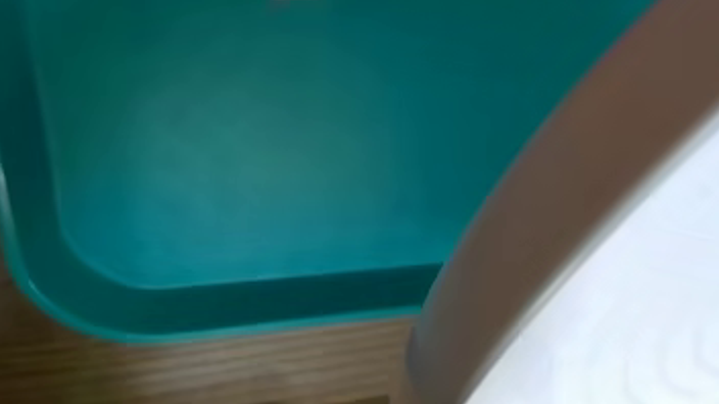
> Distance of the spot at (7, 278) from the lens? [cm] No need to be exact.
~24 cm
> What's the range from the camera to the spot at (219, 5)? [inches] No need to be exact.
~8 in
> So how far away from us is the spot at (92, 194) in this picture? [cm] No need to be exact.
~22 cm
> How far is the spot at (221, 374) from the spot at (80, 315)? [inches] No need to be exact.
~3 in
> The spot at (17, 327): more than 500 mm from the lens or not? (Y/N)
N
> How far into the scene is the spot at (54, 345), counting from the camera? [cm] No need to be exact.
~26 cm
